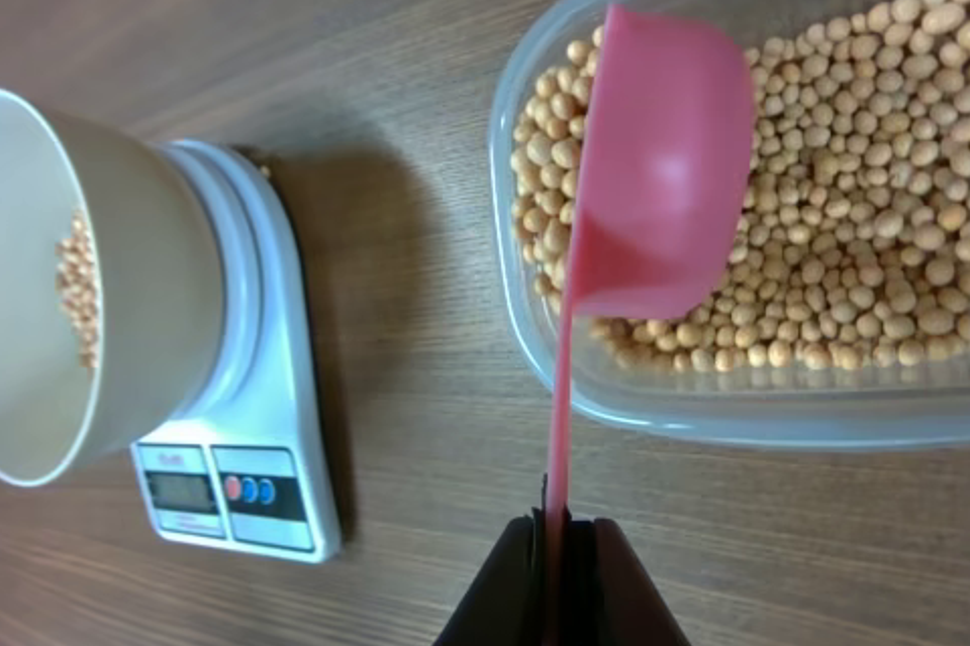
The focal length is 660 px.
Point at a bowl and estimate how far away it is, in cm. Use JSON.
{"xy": [27, 166], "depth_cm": 31.4}
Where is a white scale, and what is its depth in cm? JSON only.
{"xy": [233, 475], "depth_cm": 34.0}
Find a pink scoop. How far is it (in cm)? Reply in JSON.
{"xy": [673, 108], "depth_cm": 12.8}
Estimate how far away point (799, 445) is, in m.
0.15
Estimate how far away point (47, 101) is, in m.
0.45
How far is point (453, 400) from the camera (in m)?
0.29
